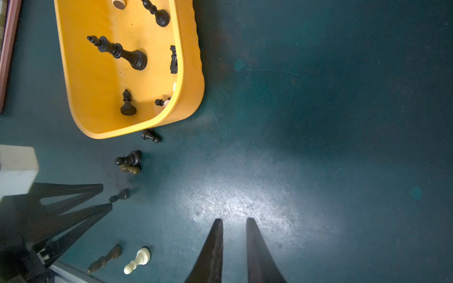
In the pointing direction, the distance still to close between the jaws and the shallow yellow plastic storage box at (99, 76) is 6.8 in.
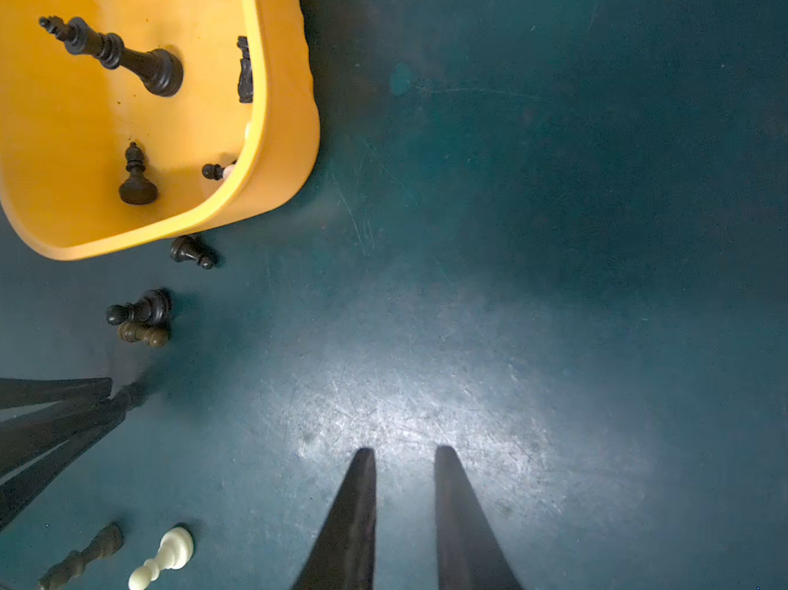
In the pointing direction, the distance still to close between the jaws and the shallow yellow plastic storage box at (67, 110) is 6.9 in.
